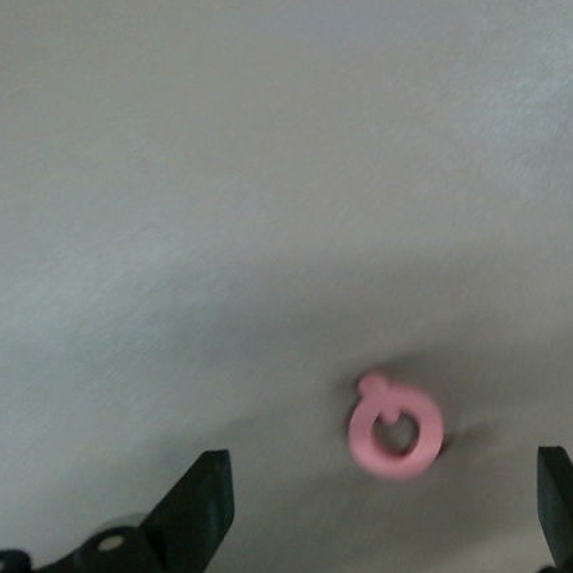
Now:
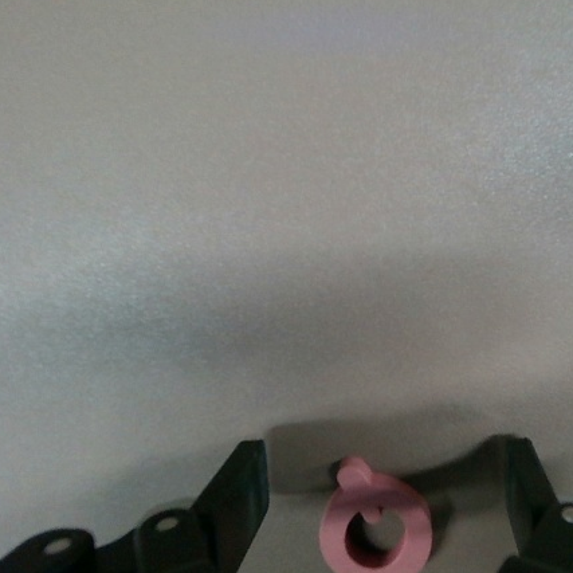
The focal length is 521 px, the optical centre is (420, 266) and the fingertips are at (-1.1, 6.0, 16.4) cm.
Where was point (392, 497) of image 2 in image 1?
[408, 400]
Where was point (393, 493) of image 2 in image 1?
[409, 397]
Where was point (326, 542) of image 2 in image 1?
[355, 441]
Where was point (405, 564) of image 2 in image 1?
[422, 454]
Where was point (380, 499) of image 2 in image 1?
[398, 403]
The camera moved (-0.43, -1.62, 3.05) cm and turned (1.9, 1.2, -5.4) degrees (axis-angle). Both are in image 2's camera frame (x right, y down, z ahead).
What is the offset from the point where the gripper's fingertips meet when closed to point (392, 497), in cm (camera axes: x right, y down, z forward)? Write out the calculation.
Match in image 1: (408, 400)
Lens distortion: small
With the camera's turn undone = (408, 400) rotated by (-1.9, -1.2, 5.4) degrees = (383, 416)
Shift in y = 416 - 497 = -81 px
Pixels from centre = 416 - 266 = 150 px
Depth = (focal length * move down - pixels from centre * move ahead) / shift = (521 * (-1.62) - 150 * 3.05) / (-81) = (-844.02 - 457.5) / (-81) = -1301.52 / (-81) = 16.1 cm
Right of the camera = (x - centre x) * depth / focal length = (392 - 420) * 16.1 / 521 = -0.9 cm
Down from the camera = (y - centre y) * depth / focal length = (497 - 266) * 16.1 / 521 = 7.1 cm
Offset = (right, down, depth) - fingertips = (-0.9, 7.1, 16.1) - (-1.1, 6.0, 16.4) = (0.2, 1.1, -0.3) cm
If I closed now, would that point be between the fingertips? maybe
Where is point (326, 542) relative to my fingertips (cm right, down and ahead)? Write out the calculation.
Match in image 1: (355, 441)
Lens distortion: small
With the camera's turn undone = (355, 441) rotated by (-1.9, -1.2, 5.4) degrees = (326, 453)
Shift in y = 453 - 542 = -89 px
Pixels from centre = 453 - 266 = 187 px
Depth = (focal length * move down - pixels from centre * move ahead) / shift = (521 * (-1.62) - 187 * 3.05) / (-89) = (-844.02 - 570.35) / (-89) = -1414.37 / (-89) = 15.9 cm
Right of the camera = (x - centre x) * depth / focal length = (326 - 420) * 15.9 / 521 = -2.9 cm
Down from the camera = (y - centre y) * depth / focal length = (542 - 266) * 15.9 / 521 = 8.4 cm
Offset = (right, down, depth) - fingertips = (-2.9, 8.4, 15.9) - (-1.1, 6.0, 16.4) = (-1.8, 2.4, -0.5) cm
If I closed now, would that point be between the fingertips? no
